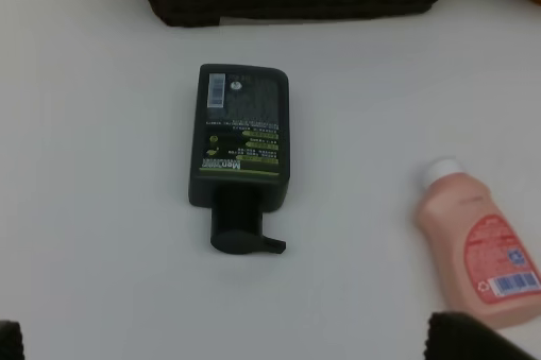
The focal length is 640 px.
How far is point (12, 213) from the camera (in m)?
0.42
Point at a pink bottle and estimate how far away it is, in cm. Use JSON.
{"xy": [490, 277], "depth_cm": 37.3}
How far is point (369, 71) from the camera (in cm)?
50.9
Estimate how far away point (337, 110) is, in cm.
48.4
